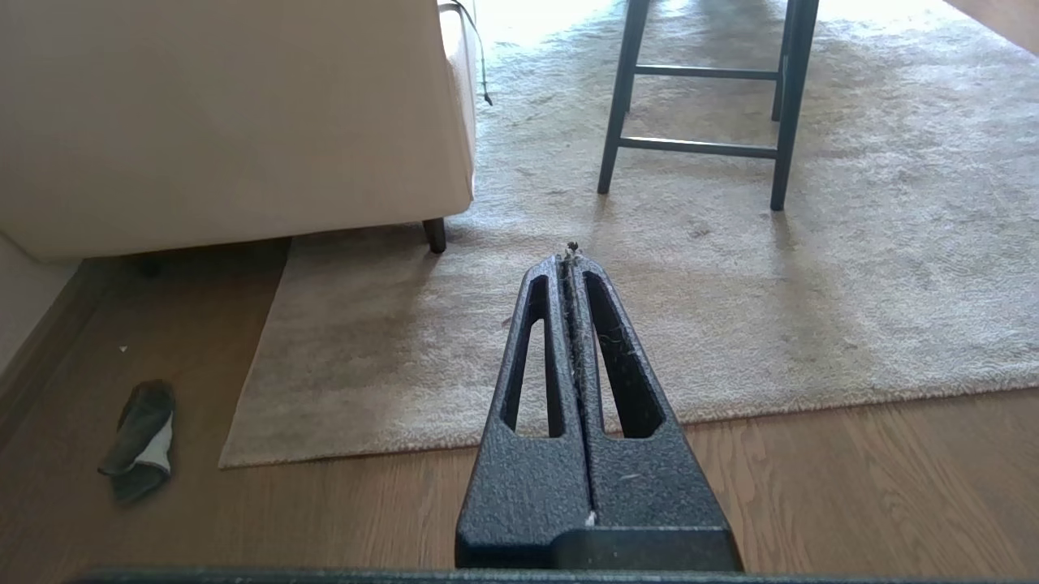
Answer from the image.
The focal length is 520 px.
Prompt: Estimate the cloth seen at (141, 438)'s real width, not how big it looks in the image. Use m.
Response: 0.098 m.

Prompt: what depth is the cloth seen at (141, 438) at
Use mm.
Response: 846 mm.

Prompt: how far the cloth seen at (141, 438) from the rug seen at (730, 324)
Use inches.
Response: 39.7 in.

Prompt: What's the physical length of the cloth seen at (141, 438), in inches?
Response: 8.2 in.

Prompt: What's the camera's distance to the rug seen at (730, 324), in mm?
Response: 921 mm.

